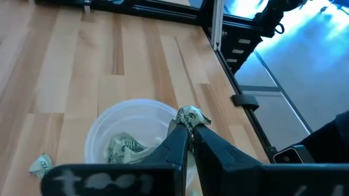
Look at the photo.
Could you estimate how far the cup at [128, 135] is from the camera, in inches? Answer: Roughly 8.2 in.
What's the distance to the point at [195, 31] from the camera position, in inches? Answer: Approximately 19.7 in.
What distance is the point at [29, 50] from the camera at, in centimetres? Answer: It's roughly 30.2 cm from the lens.
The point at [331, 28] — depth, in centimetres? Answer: The point at [331, 28] sits about 334.6 cm away.
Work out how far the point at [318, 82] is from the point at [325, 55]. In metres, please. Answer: Estimated: 0.909 m.
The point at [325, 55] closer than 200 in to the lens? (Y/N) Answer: Y
